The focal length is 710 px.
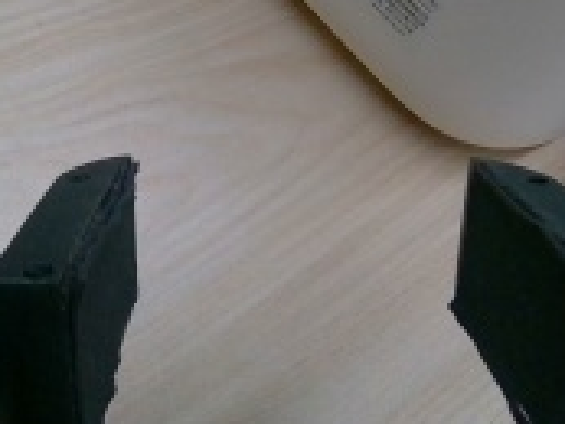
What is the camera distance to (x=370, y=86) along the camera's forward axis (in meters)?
0.199

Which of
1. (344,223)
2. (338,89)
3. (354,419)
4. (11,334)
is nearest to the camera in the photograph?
(11,334)

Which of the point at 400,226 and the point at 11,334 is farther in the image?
the point at 400,226

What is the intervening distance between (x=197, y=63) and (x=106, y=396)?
0.120m

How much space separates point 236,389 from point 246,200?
0.150 ft

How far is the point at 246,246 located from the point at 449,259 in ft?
0.164

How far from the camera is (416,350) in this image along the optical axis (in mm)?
159

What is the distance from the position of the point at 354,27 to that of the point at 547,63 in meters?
0.049

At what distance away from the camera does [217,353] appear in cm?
14.6

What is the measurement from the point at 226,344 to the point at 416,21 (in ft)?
0.279

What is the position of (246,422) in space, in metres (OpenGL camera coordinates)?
(-0.007, -0.041, -0.140)

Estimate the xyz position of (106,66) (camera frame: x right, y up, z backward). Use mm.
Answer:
(-46, 38, -180)

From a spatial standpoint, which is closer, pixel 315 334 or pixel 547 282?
pixel 547 282

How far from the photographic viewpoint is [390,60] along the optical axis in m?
0.178

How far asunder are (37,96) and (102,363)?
0.347ft

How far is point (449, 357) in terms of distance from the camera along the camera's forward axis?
0.160m

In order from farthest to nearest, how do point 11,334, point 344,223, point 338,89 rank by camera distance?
1. point 338,89
2. point 344,223
3. point 11,334

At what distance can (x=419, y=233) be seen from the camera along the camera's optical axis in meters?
0.176

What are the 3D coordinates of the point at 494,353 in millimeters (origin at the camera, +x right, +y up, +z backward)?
(27, -18, -94)

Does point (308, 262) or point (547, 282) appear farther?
point (308, 262)

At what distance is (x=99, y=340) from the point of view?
8.2 centimetres

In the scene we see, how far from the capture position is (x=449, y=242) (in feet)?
0.579

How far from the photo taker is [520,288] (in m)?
0.087
